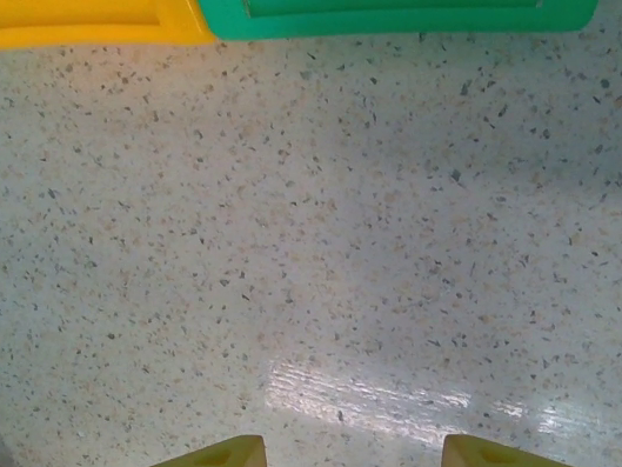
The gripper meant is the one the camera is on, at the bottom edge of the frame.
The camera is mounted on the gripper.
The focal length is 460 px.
Give the straight-line distance between the yellow bin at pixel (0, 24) and the tool tip. Use m.

0.197 m

